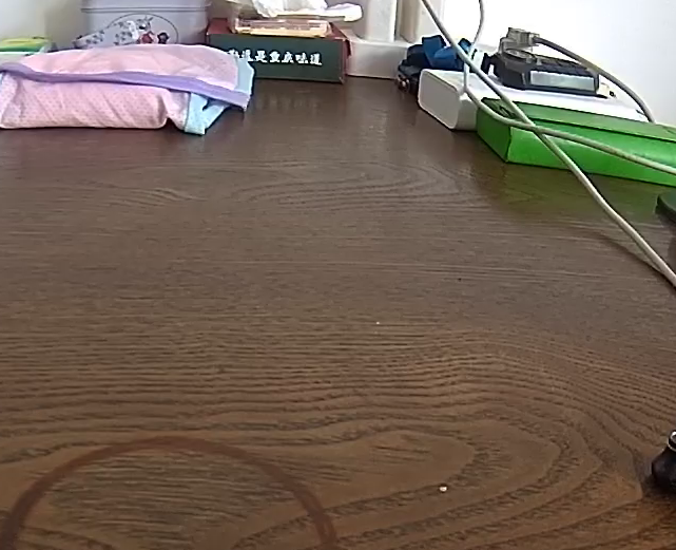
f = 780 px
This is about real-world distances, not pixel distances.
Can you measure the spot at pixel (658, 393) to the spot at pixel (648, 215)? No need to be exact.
19 centimeters.
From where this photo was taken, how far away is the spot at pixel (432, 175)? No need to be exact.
42 centimeters.
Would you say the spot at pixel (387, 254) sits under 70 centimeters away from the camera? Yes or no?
Yes.
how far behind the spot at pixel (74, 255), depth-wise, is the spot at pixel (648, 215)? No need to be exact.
12 centimeters.
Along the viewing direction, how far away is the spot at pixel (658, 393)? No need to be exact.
25 centimeters.
